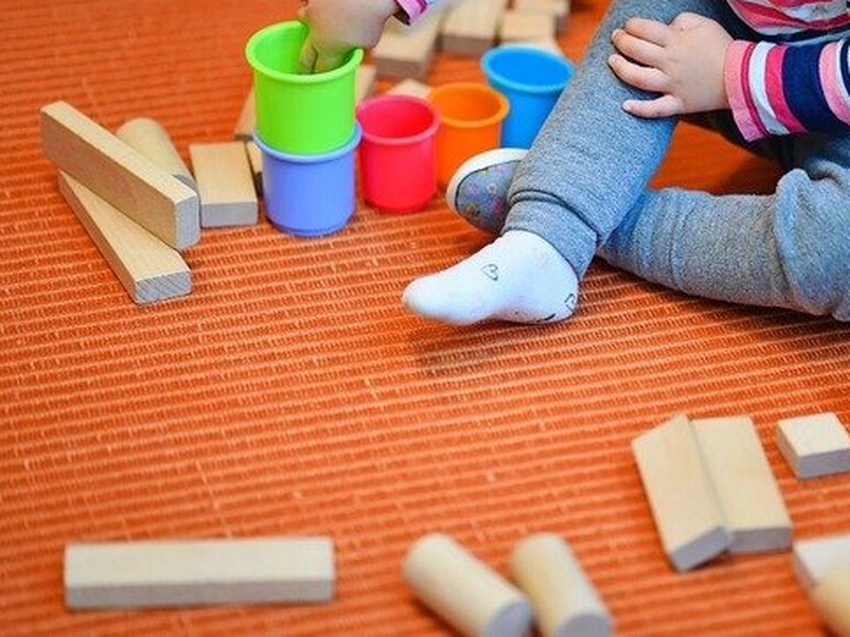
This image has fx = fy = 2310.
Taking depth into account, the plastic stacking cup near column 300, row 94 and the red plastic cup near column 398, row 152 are 0.11 metres apart.
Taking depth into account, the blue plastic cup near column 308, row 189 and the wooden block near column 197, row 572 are 0.37 metres apart.
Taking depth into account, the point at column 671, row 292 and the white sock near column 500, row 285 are 0.15 metres apart.
